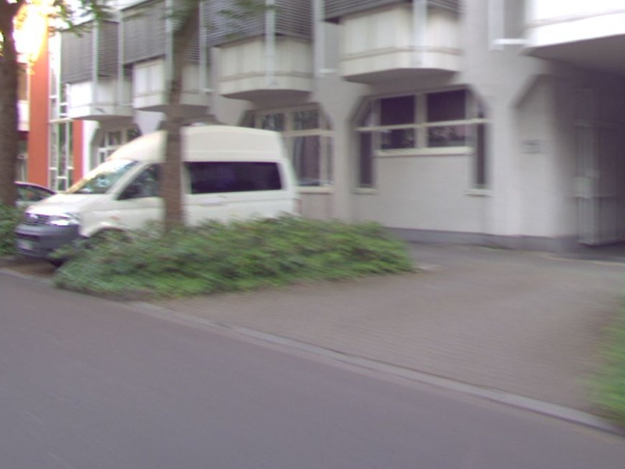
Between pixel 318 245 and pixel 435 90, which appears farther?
pixel 435 90

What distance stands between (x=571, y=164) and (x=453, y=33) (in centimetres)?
336

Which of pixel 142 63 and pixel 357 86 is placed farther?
pixel 142 63

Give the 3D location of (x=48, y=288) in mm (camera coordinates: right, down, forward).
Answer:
(-3667, 697, 11179)

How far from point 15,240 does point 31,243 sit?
777mm

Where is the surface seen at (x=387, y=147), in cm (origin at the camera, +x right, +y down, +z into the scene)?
(182, -205, 1727)

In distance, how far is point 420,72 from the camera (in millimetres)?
13673

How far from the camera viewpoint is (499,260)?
11671 mm

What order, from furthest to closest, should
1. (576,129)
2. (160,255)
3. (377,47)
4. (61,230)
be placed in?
(377,47) > (576,129) > (61,230) > (160,255)

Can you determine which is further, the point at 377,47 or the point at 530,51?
the point at 377,47

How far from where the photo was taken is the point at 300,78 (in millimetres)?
16940

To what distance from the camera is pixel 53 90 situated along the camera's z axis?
31.4 metres

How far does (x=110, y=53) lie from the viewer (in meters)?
23.9

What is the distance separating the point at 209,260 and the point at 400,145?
8.89m

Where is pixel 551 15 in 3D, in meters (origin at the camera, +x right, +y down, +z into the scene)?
(3.69, -3.30, 10.41)

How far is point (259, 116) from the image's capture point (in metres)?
19.4

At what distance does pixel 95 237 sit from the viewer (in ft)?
38.7

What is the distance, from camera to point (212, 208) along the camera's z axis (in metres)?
13.3

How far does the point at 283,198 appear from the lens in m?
14.2

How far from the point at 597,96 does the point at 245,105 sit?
9.70 m

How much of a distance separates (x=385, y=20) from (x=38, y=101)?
2236cm

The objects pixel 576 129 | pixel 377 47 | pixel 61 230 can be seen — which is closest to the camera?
pixel 61 230

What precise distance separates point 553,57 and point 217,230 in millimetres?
6376
